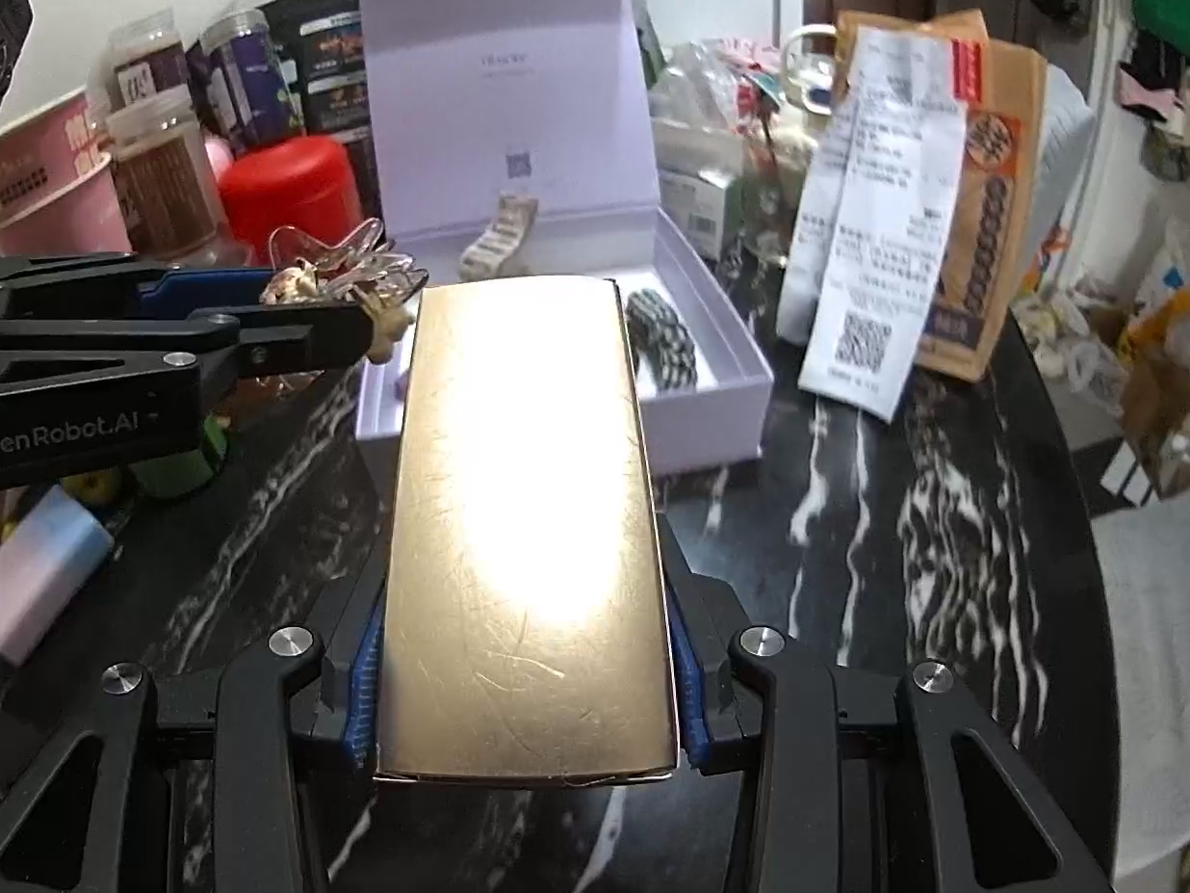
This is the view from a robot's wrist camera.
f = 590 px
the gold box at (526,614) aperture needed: 4.4 centimetres
